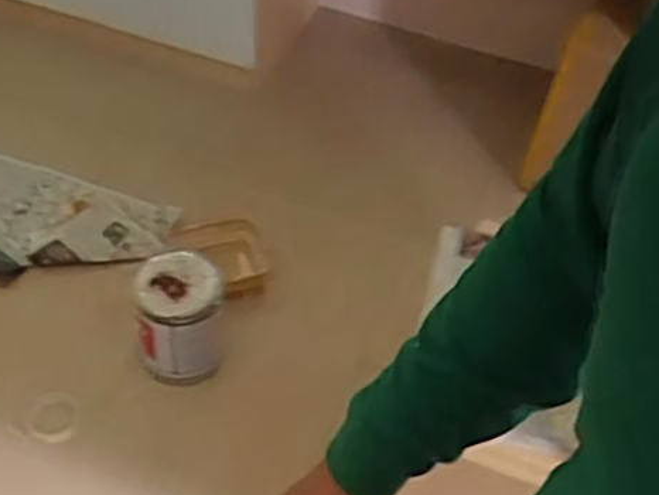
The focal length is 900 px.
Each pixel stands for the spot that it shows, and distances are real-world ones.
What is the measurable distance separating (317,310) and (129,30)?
0.883 meters

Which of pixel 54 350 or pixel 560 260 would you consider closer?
pixel 560 260

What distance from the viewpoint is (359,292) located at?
5.709 feet

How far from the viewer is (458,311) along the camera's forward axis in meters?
0.562

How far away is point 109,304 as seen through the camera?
5.615 feet

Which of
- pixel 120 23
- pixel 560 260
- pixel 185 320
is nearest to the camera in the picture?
pixel 560 260

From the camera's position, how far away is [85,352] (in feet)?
5.354

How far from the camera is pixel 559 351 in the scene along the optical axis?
1.781ft

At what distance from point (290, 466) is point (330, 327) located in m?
0.272

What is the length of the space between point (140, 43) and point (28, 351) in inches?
33.30

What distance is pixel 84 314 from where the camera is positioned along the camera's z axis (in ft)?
5.540

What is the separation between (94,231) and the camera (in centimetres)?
181.6

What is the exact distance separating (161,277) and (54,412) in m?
0.307

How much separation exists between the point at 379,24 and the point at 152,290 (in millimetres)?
1229

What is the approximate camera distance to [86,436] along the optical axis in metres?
1.540

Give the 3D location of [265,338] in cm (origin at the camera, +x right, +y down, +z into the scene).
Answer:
(-12.0, 17.0, 167.1)

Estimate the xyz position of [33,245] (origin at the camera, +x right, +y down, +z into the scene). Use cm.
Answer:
(-58.8, -0.4, 177.1)

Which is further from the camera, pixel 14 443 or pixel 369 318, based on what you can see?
pixel 369 318

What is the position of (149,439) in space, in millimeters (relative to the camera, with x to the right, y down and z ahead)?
(-314, 334, 1556)

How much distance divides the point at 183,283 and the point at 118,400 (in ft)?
0.820

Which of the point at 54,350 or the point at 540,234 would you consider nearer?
the point at 540,234

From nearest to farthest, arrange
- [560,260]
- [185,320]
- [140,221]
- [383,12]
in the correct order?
[560,260], [185,320], [140,221], [383,12]

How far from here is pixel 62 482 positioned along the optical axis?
1.475m
